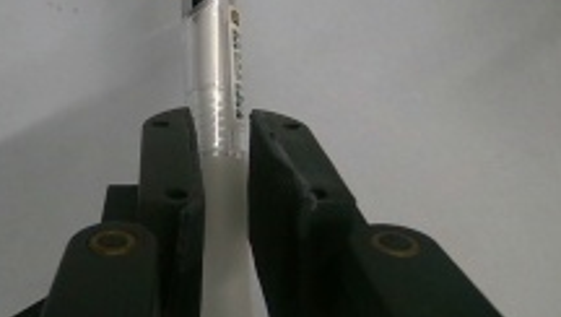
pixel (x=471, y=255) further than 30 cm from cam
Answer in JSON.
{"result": false}
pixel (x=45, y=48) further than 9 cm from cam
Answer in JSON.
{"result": true}
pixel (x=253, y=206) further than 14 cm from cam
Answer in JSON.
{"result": false}
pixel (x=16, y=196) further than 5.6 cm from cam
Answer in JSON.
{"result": true}
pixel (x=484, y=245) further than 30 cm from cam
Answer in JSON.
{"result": false}
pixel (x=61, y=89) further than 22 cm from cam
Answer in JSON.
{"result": false}
